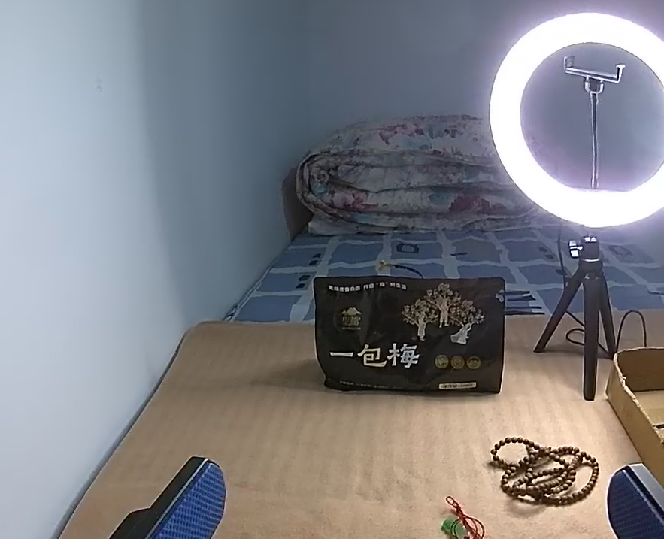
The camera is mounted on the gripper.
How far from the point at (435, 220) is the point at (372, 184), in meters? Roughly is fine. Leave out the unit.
0.21
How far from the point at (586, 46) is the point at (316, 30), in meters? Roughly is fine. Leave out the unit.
1.39
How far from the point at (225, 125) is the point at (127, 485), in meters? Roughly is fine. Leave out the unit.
0.73
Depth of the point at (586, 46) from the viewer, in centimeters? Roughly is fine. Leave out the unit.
44
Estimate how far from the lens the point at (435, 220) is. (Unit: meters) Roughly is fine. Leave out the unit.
1.31
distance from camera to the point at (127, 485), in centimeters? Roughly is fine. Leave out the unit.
44
